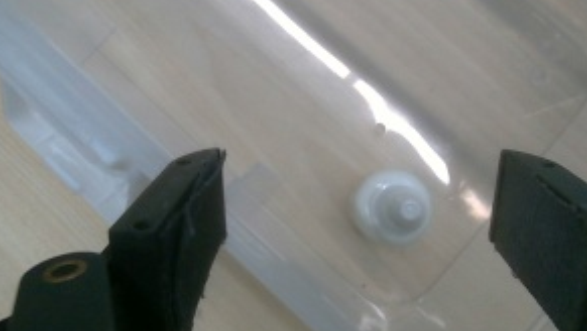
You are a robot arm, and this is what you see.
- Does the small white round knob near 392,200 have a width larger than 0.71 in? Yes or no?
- yes
